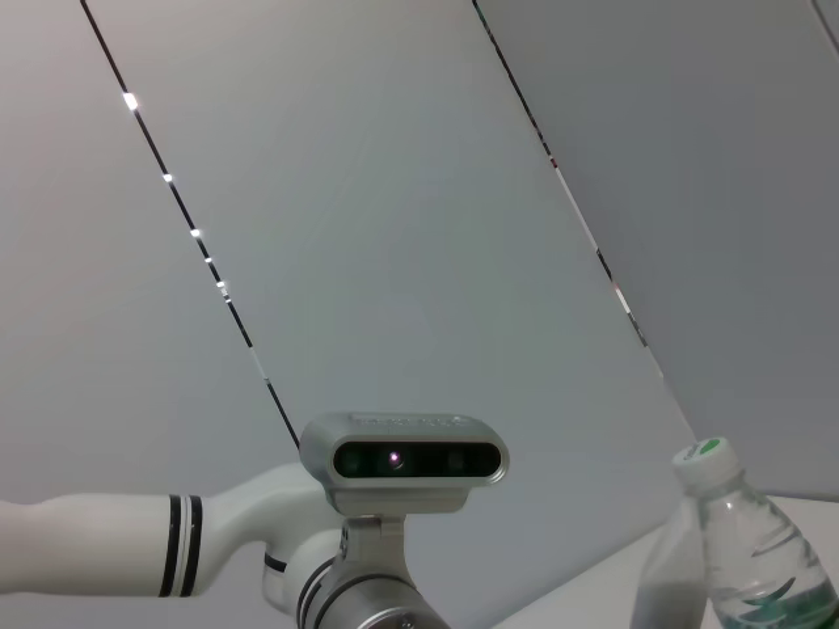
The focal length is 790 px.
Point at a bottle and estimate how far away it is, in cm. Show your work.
Position in the image: (767, 582)
Opposite edges: (704, 559), (794, 525)
Span in pixels = √((794 - 704)² + (559 - 525)²) = 96 px
Real span ≈ 4.8 cm
Depth = focal length · real span / span in pixels = 790 · 4.8 / 96 = 39.5 cm
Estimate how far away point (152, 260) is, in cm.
81.1
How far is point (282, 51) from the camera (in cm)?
85.6
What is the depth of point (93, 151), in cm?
81.0
